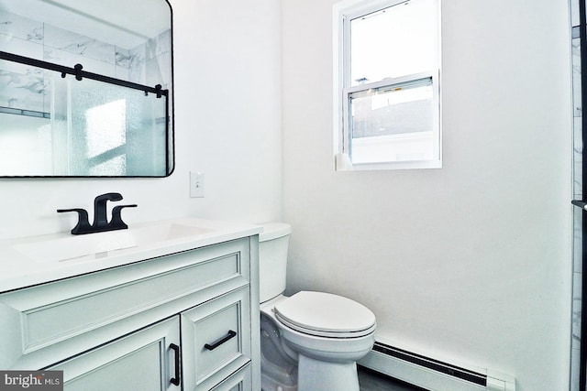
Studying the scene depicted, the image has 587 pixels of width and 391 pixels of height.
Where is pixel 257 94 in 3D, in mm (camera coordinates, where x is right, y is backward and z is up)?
(-218, -1737, 607)

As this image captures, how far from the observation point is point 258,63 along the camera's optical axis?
1.74 metres

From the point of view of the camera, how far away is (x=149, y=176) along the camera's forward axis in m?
1.23

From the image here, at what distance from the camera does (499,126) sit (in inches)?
49.8

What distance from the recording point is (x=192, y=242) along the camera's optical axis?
2.71ft

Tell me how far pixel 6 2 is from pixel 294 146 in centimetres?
135

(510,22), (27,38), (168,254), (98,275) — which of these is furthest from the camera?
(510,22)

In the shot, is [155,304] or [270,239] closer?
[155,304]

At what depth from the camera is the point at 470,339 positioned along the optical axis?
1.34m

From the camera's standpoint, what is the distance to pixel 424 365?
1.39m

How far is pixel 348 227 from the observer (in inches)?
65.4

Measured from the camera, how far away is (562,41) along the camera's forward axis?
1148 millimetres

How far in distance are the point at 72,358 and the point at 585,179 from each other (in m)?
1.66

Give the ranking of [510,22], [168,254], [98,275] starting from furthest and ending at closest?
[510,22] → [168,254] → [98,275]

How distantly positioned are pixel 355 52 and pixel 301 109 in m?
0.47

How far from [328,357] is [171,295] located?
75 cm

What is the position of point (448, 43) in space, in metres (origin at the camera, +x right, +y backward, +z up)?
(0.74, -1.38, 0.73)

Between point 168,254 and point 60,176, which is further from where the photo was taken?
point 60,176

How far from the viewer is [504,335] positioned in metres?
1.27

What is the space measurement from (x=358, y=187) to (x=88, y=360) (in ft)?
4.40

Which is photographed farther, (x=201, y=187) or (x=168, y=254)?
(x=201, y=187)

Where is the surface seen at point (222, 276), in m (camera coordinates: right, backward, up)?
(-0.23, -0.95, -0.27)

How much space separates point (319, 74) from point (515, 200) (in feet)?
3.96
